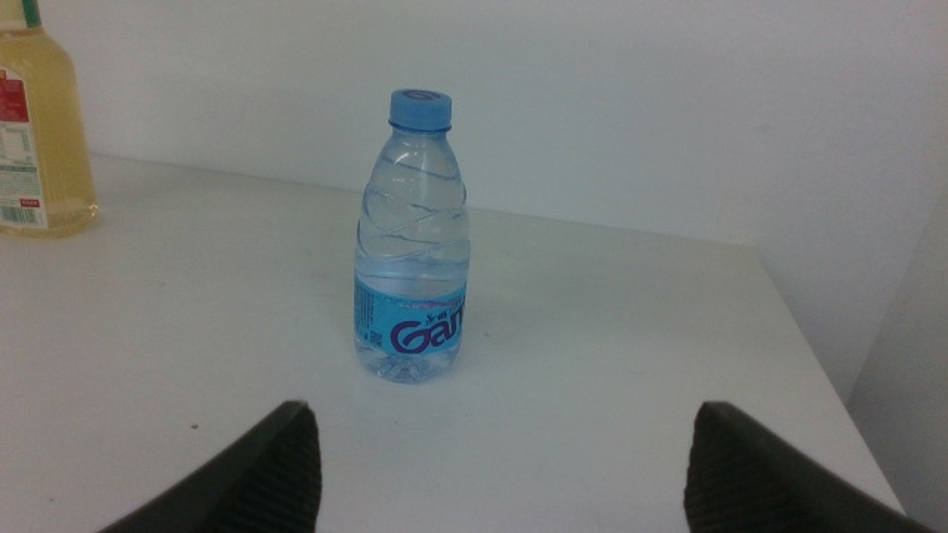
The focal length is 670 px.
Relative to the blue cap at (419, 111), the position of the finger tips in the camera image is lower.
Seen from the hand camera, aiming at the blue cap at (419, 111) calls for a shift up.
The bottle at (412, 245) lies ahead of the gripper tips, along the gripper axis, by 24.4 centimetres.
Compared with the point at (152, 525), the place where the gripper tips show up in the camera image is higher.
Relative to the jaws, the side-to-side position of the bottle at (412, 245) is 4.1 centimetres left.
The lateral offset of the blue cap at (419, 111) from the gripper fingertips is 3.5 centimetres left.
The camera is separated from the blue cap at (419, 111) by 34.4 centimetres.
